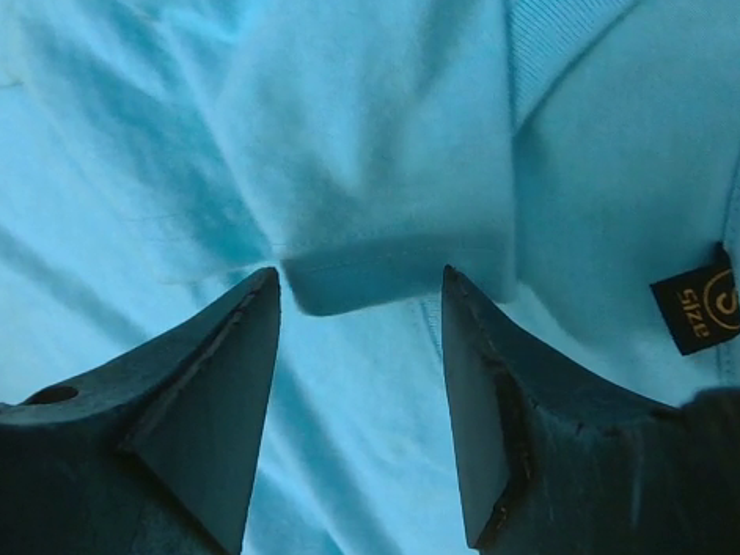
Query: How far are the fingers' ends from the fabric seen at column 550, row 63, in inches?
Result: 2.6
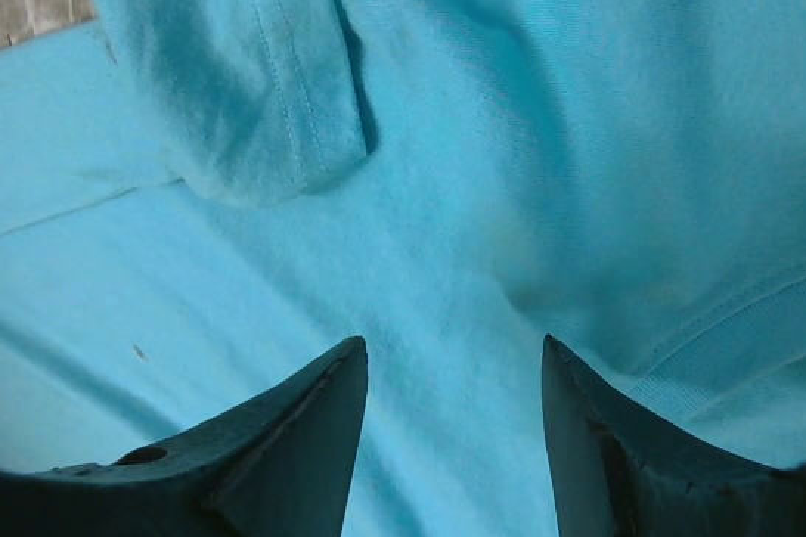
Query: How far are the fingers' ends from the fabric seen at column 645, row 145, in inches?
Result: 2.7
